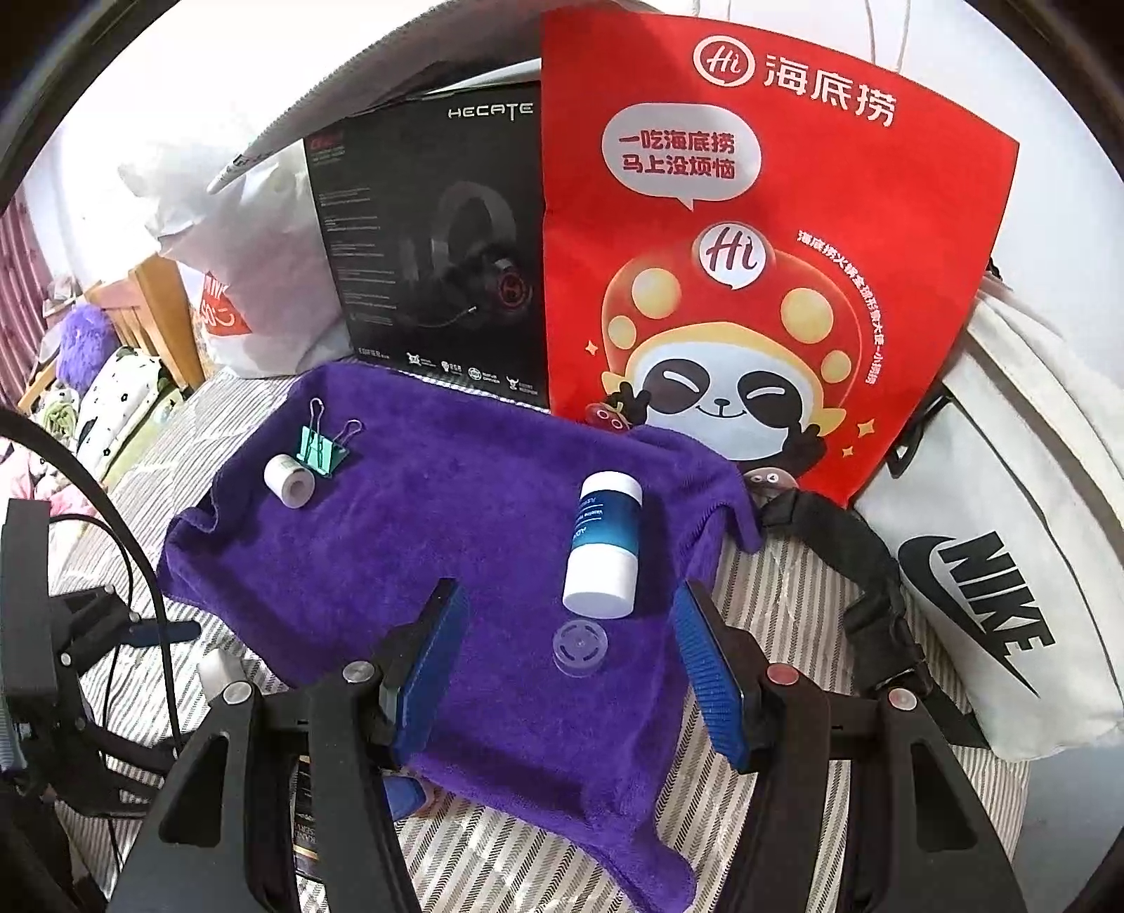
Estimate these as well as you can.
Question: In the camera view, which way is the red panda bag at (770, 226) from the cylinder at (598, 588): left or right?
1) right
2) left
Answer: 1) right

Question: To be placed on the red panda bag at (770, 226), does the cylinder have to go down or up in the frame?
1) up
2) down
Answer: 1) up

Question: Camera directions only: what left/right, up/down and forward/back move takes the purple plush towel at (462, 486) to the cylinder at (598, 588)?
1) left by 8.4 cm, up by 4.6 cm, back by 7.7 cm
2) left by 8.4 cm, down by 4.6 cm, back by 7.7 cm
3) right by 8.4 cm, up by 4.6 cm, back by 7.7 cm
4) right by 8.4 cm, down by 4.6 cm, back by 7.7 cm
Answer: 4) right by 8.4 cm, down by 4.6 cm, back by 7.7 cm

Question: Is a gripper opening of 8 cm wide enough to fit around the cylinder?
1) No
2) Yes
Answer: 2) Yes

